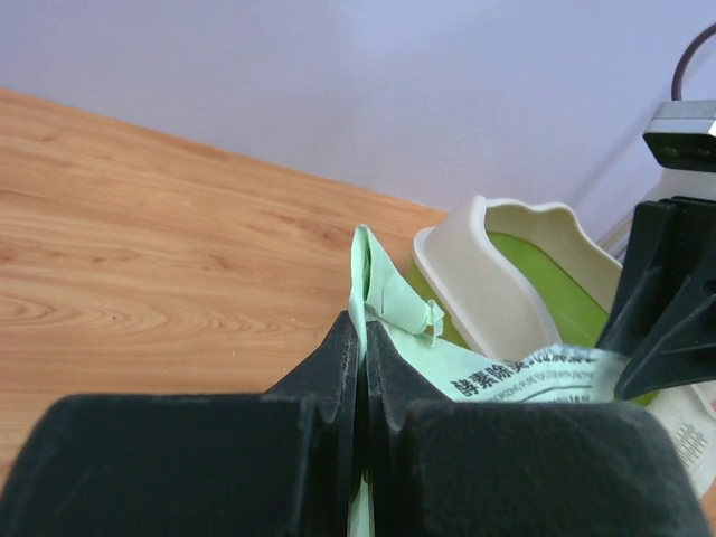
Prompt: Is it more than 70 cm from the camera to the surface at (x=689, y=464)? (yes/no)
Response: no

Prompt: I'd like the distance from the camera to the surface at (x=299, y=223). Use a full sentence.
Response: Measured from the camera, the surface at (x=299, y=223) is 57.7 cm away.

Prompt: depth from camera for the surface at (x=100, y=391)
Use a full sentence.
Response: The distance from the camera to the surface at (x=100, y=391) is 31.4 cm.

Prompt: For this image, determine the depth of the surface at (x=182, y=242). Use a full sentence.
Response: Seen from the camera, the surface at (x=182, y=242) lies at a depth of 46.0 cm.

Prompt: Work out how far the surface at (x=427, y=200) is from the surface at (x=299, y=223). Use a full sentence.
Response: The direct distance between the surface at (x=427, y=200) and the surface at (x=299, y=223) works out to 28.6 cm.

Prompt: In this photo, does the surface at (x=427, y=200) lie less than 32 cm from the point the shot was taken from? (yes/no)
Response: no

